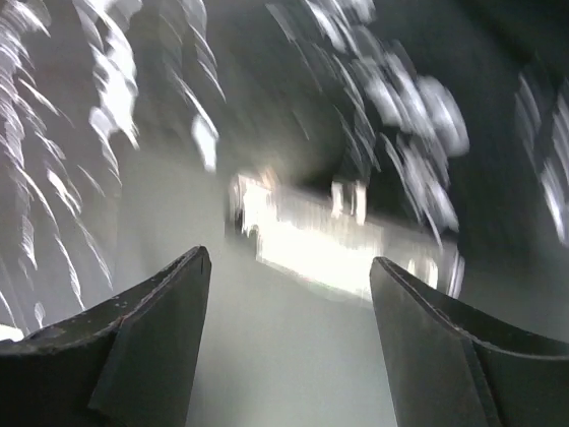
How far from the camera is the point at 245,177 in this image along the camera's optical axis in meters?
0.170

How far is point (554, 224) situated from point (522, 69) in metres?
0.053

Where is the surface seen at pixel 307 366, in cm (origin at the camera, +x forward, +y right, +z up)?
(18.9, 1.1, -7.3)

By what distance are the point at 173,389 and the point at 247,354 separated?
0.310 feet

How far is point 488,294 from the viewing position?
0.150 meters

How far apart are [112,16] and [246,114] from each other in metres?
0.073

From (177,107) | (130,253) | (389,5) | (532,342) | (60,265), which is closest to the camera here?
(532,342)

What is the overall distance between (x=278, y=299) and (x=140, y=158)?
0.301ft

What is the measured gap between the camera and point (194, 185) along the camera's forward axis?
0.180 metres

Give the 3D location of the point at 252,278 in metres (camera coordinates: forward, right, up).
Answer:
(0.184, -0.015, -0.030)

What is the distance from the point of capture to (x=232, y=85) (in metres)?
0.160

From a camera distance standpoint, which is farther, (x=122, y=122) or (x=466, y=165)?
(x=122, y=122)

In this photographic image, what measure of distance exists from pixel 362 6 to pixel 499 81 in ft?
0.172

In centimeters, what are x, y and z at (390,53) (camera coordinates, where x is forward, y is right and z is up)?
(13.7, 3.7, 5.5)

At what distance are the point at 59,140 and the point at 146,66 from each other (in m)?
0.067

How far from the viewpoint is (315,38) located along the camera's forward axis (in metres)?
0.144

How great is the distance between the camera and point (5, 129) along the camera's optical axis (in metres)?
0.211

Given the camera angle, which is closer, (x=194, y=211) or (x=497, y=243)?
(x=497, y=243)

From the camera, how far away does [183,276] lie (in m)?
0.119

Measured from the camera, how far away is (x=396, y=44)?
0.135m

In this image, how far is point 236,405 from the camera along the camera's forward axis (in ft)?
0.697

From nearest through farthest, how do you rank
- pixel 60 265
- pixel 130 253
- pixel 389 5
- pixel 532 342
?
1. pixel 532 342
2. pixel 389 5
3. pixel 130 253
4. pixel 60 265
